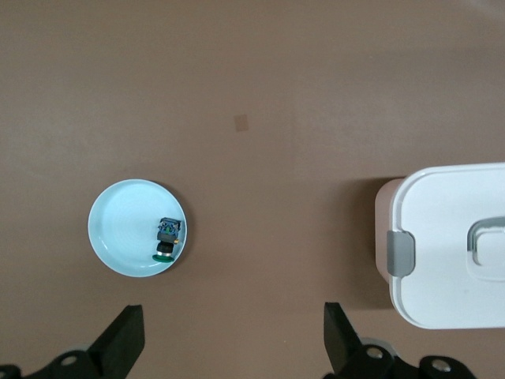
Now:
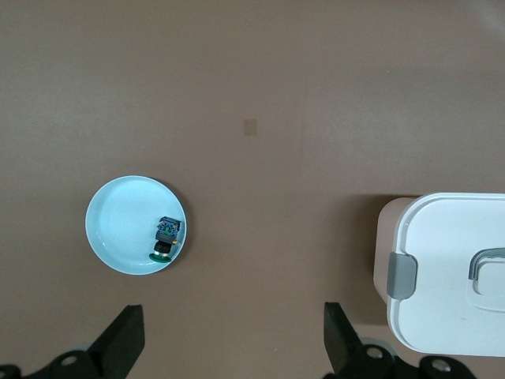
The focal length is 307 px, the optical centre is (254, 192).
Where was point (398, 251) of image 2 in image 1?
[394, 229]
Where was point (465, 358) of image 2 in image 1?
[475, 336]
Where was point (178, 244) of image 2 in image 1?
[180, 243]
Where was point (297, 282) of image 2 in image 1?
[300, 272]
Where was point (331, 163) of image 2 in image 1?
[323, 151]
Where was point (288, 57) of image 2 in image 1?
[272, 51]
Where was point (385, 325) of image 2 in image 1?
[390, 307]
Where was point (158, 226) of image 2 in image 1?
[159, 226]
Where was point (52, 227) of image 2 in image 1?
[56, 237]
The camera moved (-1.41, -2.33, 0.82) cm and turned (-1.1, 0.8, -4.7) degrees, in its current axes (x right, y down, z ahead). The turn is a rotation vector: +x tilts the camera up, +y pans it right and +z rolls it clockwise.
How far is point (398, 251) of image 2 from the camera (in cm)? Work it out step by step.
In image 1: (394, 229)
Lens distortion: small
Corrected for the turn = (394, 229) rotated by (1.1, -0.8, 4.7) degrees = (385, 234)
Shift in y = 234 − 251 = -17 px
Pixels from centre = 234 − 192 = 42 px
Depth = (focal length × move down − pixels from centre × move ahead) ÷ shift = (307 × (-2.33) − 42 × 0.82) ÷ (-17) = (-715.31 − 34.44) ÷ (-17) = -749.75 ÷ (-17) = 44.1 cm
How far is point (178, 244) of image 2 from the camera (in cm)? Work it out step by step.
In image 1: (180, 243)
Lens distortion: small
Corrected for the turn = (180, 243) rotated by (1.1, -0.8, 4.7) degrees = (172, 231)
Shift in y = 231 − 244 = -13 px
Pixels from centre = 231 − 192 = 39 px
Depth = (focal length × move down − pixels from centre × move ahead) ÷ shift = (307 × (-2.33) − 39 × 0.82) ÷ (-13) = (-715.31 − 31.98) ÷ (-13) = -747.29 ÷ (-13) = 57.5 cm
